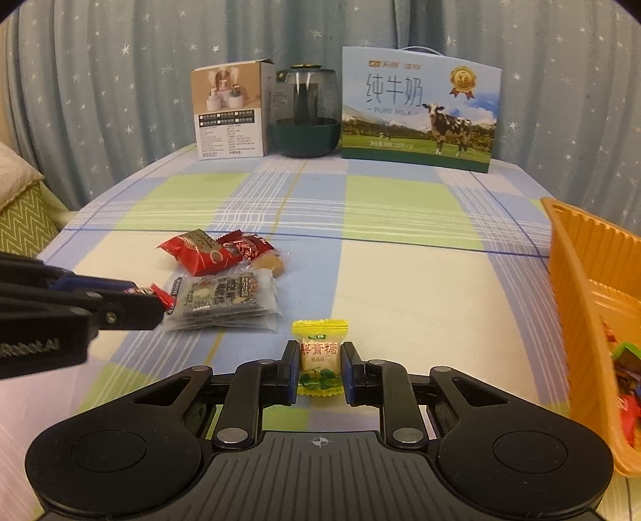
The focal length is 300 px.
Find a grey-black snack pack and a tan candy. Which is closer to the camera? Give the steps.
Grey-black snack pack: pixel (222, 302), depth ≈ 19.0 cm
Tan candy: pixel (271, 262), depth ≈ 24.3 cm
Compare the depths: 19.0 < 24.3
Closer to the camera: grey-black snack pack
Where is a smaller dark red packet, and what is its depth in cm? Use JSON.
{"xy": [246, 246], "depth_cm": 25.8}
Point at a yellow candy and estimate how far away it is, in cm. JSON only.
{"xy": [319, 352], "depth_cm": 13.4}
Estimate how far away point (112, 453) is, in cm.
4.2
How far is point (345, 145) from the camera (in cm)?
47.5
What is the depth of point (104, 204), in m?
0.379
